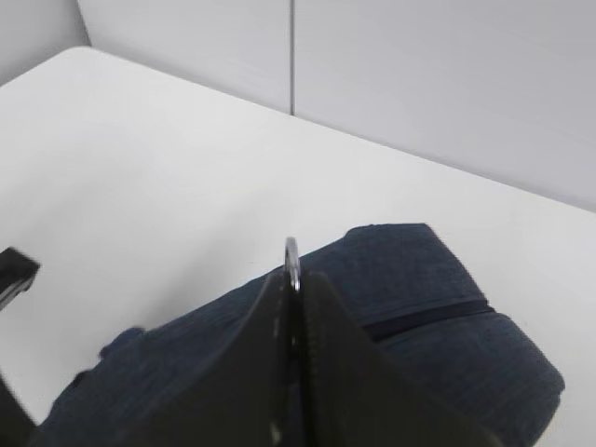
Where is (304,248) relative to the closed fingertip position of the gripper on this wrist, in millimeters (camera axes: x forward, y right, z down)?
(344, 6, 17)

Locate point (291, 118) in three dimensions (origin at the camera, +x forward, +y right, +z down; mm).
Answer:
(615, -12, -118)

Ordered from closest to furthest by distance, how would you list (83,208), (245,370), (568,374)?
1. (245,370)
2. (568,374)
3. (83,208)

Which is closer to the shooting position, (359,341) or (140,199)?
(359,341)

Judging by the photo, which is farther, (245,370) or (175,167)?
(175,167)

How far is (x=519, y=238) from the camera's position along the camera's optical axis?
1.519 feet

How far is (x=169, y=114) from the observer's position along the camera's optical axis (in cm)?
62.9

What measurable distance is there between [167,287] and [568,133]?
43.1 cm

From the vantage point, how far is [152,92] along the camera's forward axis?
0.666 metres

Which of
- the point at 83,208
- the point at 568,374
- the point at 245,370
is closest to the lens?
the point at 245,370

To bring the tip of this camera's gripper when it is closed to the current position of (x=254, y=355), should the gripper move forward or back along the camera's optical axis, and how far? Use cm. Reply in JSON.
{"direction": "back", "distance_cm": 4.2}

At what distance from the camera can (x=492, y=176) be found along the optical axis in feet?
1.784

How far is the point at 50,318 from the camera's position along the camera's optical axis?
42.0cm

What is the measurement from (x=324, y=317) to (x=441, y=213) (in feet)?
1.392

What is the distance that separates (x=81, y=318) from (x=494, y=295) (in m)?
0.376

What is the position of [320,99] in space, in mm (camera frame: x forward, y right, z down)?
(592, 27, -139)

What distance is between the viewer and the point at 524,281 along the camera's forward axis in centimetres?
42.8

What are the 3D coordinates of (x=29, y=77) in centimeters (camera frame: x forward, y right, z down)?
(70.4, -41.4, -19.7)

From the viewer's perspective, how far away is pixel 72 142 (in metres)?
0.593

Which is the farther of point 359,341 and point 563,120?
point 563,120

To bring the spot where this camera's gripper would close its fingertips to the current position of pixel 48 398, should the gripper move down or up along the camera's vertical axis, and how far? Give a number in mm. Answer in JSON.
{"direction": "down", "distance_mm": 129}

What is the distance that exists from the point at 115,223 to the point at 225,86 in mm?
272

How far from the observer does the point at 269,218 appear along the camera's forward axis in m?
0.493

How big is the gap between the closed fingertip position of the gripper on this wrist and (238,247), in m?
0.353

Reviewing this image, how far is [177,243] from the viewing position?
1.557 ft

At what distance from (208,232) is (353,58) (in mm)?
260

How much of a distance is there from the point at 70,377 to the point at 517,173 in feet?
1.627
